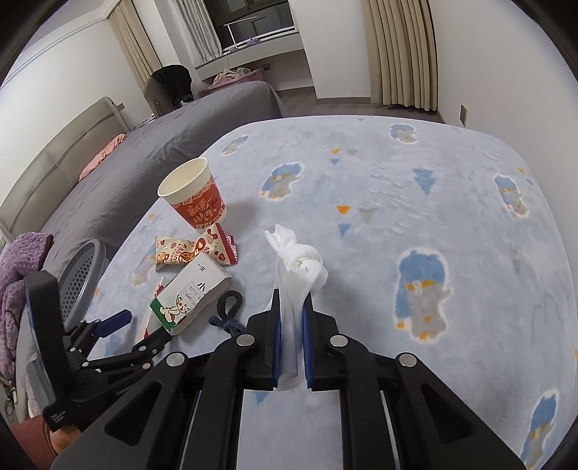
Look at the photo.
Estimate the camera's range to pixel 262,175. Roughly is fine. 33cm
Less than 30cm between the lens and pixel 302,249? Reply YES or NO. YES
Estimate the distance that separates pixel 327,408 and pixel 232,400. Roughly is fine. 12cm
